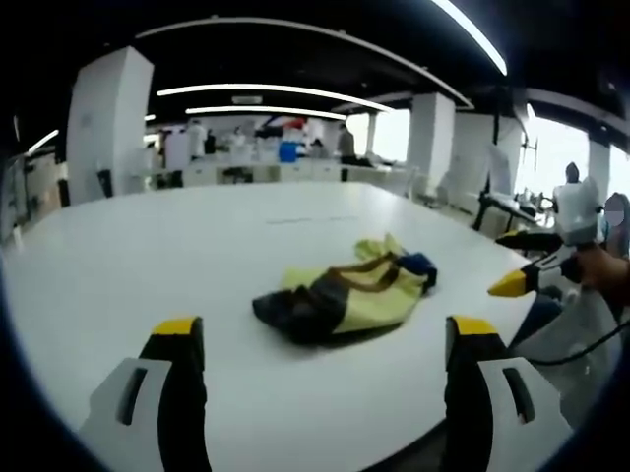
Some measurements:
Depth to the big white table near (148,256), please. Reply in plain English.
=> It's 13.4 in away.
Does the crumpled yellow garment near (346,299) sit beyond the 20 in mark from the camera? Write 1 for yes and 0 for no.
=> 0
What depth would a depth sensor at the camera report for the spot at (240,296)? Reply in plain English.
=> Roughly 11.5 in.
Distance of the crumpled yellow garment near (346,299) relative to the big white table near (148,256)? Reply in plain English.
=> 16.8 in or so.
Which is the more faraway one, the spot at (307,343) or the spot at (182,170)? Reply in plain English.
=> The spot at (182,170) is the farther one.
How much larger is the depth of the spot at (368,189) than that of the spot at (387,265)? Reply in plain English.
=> Around 33.3 in, I think.
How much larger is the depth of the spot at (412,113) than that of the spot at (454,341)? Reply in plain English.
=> 154.3 in more distance.
